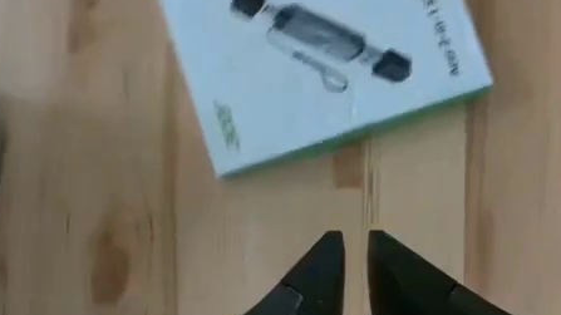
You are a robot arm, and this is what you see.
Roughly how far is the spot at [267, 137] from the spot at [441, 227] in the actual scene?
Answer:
8.4 cm
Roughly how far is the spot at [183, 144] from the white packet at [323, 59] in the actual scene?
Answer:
7.3 cm
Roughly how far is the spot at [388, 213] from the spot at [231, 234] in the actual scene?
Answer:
7.0 cm
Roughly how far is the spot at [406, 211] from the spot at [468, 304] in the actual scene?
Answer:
11.4 cm
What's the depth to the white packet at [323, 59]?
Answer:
16.8 cm
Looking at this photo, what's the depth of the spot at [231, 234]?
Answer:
18.2 cm
